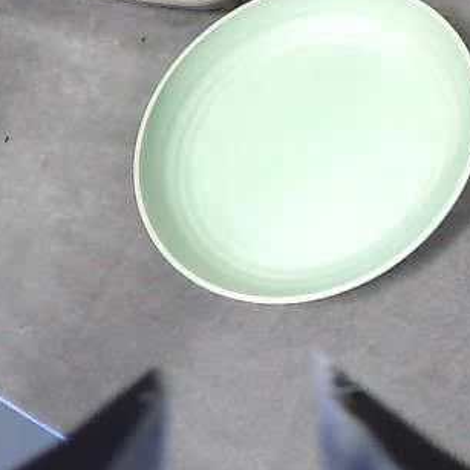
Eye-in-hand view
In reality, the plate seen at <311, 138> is 19.7cm wide.
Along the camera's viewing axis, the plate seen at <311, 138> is 39.3cm out.
